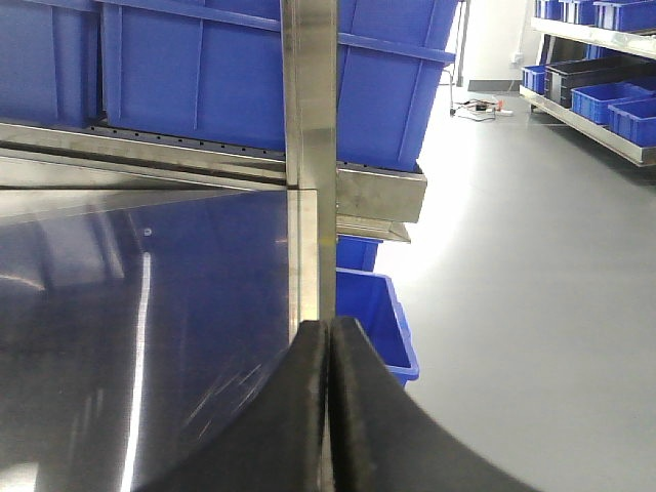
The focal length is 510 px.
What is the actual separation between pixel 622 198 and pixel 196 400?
9.537 feet

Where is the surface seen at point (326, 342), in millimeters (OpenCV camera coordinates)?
(0, 23, 103)

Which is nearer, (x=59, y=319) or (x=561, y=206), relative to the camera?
(x=59, y=319)

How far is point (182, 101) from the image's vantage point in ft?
2.296

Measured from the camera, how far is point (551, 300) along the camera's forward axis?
6.015 feet

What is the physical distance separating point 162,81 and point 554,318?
1526mm

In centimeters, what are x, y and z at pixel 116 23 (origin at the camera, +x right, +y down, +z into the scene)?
(-27.1, -26.5, 65.3)

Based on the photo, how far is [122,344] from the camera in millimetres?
358

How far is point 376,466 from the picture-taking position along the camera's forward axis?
0.206ft

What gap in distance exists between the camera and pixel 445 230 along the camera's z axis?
7.749 ft

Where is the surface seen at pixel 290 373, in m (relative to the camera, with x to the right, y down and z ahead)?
(-0.007, 0.026, 0.090)

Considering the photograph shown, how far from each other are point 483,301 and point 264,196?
1386 millimetres

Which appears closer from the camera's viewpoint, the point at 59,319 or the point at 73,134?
the point at 59,319

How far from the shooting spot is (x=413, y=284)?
1.932 m

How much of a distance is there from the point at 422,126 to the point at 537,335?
46.15 inches

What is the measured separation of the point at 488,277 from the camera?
6.502 ft

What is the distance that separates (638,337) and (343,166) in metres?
1.401

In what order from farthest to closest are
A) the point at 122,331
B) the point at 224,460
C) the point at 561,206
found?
the point at 561,206, the point at 122,331, the point at 224,460

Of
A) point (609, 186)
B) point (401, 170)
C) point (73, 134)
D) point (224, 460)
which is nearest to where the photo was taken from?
point (224, 460)

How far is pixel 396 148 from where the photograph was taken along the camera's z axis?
0.744 metres

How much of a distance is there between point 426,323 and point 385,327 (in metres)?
0.585

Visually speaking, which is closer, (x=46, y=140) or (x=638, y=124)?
(x=46, y=140)

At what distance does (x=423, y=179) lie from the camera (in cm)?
71.4
